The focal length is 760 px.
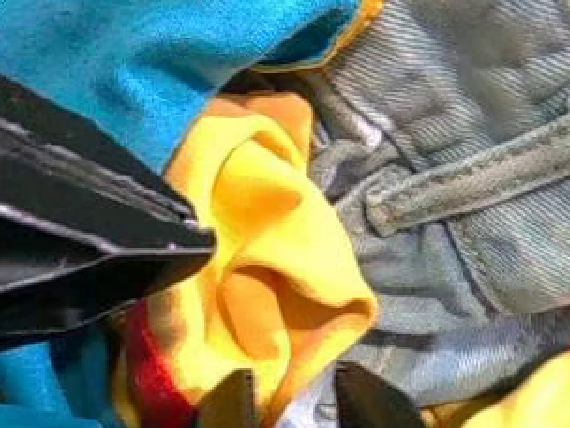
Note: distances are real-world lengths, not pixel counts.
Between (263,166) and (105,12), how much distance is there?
34 mm

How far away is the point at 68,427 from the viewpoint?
11.3 cm

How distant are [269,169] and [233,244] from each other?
0.014 meters

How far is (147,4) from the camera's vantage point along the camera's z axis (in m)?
0.117

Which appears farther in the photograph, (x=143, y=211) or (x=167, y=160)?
(x=167, y=160)

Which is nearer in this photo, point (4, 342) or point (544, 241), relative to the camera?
point (4, 342)

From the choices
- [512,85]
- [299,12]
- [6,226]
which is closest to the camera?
[6,226]

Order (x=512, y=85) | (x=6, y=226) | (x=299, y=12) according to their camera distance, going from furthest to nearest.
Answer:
(x=512, y=85) > (x=299, y=12) > (x=6, y=226)

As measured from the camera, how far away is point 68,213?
0.077 metres

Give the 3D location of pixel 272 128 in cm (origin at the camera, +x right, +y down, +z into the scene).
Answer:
(-0.3, -1.4, 13.2)

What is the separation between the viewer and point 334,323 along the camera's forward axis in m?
0.129

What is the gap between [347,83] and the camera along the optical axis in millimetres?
145

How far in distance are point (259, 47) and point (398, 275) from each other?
8.0 cm

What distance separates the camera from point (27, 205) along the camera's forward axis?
72 millimetres

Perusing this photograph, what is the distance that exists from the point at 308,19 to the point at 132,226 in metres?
0.049

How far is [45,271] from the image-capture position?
0.076 metres

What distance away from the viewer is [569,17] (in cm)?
13.6

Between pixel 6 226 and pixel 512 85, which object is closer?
pixel 6 226

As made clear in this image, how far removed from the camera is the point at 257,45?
11.5 cm

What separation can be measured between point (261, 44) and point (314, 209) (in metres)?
0.028

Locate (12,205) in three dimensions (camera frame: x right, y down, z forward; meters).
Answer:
(-0.026, -0.001, 0.071)

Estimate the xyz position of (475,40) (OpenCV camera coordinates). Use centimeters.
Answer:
(3.3, -3.0, 14.1)

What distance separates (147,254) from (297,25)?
0.157 feet
